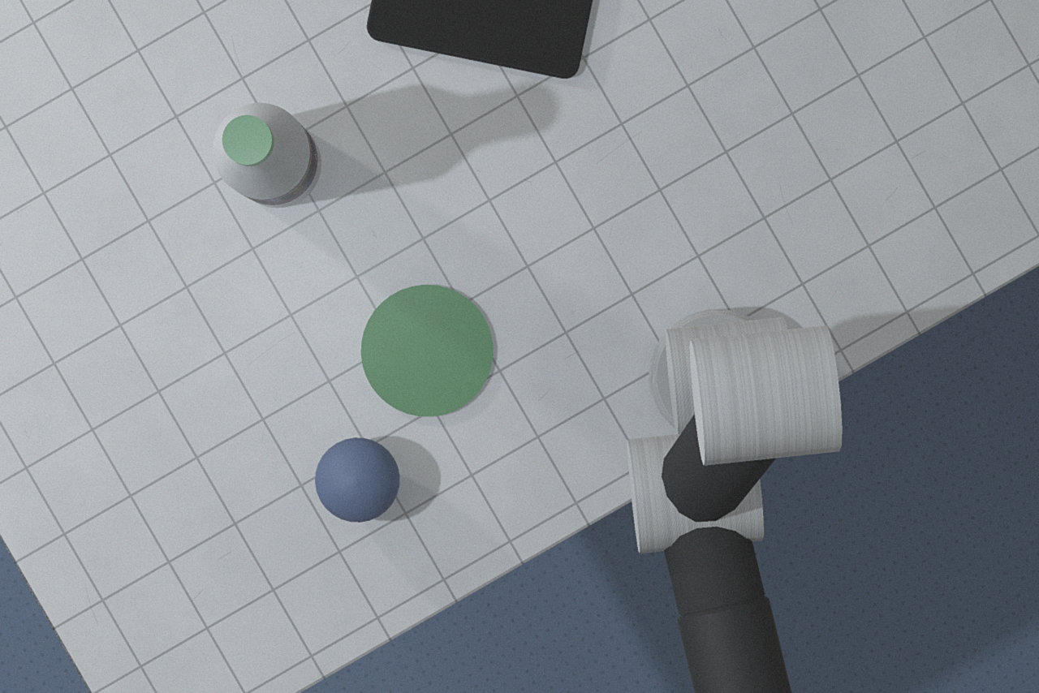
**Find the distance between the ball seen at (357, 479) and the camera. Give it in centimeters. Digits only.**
202

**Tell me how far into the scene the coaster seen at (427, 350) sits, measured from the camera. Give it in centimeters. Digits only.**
207

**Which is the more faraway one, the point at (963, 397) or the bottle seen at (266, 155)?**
point at (963, 397)

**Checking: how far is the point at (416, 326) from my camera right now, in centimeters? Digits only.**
207

